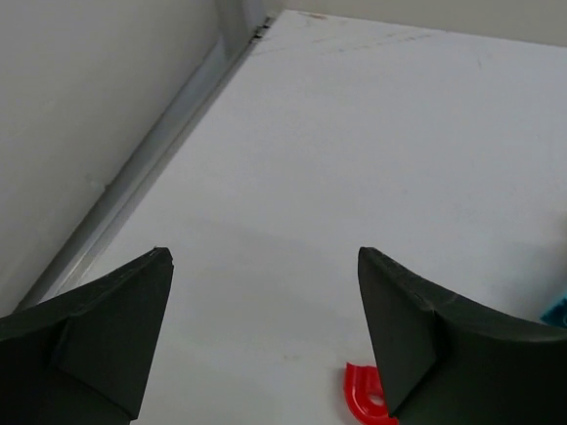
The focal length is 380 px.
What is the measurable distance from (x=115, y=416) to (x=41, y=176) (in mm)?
350

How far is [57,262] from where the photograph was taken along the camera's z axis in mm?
414

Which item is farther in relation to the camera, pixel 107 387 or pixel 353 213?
pixel 353 213

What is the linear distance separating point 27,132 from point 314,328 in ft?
1.03

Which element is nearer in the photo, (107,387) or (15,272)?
(107,387)

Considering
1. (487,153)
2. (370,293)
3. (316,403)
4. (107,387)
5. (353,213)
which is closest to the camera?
(107,387)

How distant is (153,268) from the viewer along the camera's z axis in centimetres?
13.0

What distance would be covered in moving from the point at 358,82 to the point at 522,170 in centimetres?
20.9

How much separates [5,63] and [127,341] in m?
0.32

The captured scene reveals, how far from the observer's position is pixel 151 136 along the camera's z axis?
20.83 inches

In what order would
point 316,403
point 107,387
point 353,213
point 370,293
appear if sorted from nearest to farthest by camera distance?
point 107,387 < point 370,293 < point 316,403 < point 353,213

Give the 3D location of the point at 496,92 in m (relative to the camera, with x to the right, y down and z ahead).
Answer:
(0.247, -0.140, 0.446)

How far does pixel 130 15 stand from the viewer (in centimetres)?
43.4

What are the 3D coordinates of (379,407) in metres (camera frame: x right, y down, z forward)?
(0.065, 0.132, 0.258)

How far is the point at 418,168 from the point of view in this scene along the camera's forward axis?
389 millimetres

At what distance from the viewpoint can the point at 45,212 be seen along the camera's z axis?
39.1cm

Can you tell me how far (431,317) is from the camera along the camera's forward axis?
0.262ft

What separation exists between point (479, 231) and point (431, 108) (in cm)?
16.5

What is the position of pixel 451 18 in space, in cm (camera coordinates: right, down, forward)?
(22.2, -25.7, 50.6)

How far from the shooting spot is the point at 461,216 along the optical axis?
35.4cm

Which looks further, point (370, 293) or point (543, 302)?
point (543, 302)

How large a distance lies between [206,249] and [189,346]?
0.09 metres

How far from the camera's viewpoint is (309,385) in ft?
0.92
